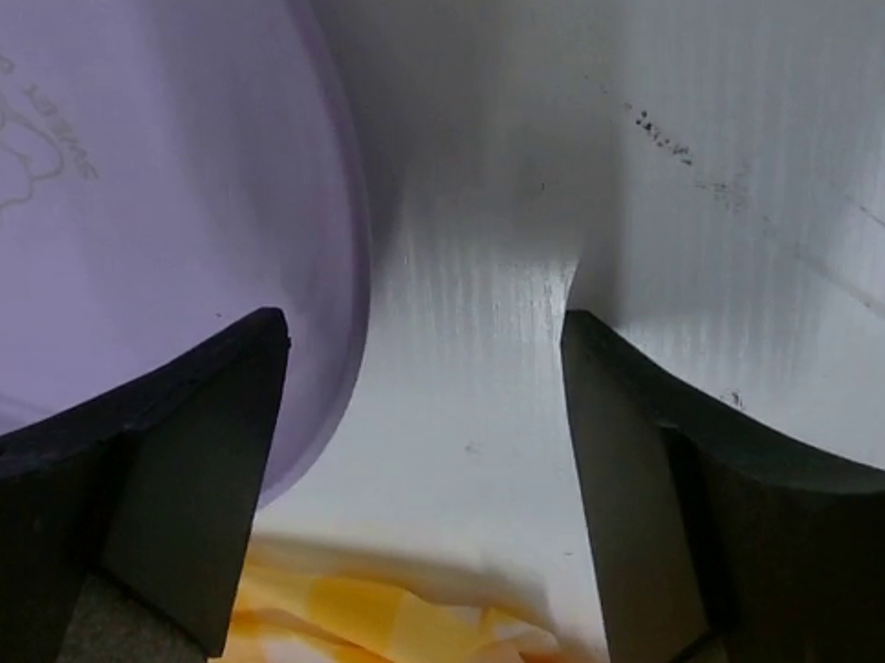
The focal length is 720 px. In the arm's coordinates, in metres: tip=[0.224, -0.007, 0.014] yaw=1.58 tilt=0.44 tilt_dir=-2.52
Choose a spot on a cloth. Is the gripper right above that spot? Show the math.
Cloth: at (301, 627)
Where the gripper would land: (433, 307)
Error right in the image ~ -0.038 m
Error up in the image ~ -0.113 m
Image right, in the arm's axes = (cos(yaw), sin(yaw)) = (cos(1.58), sin(1.58)) = (-0.009, 1.000)
Image up, in the arm's axes = (-sin(yaw), cos(yaw)) = (-1.000, -0.009)
Move = error right * image right + error up * image up = -0.038 * (-0.009, 1.000) + (-0.113) * (-1.000, -0.009) = (0.113, -0.037) m
Target = tip + move = (0.224, -0.007) + (0.113, -0.037) = (0.337, -0.044) m
Distance to move = sqrt(0.113**2 + (-0.037)**2) = 0.119 m
Lined up (within 0.02 m)? 0.119 >= 0.02, so no
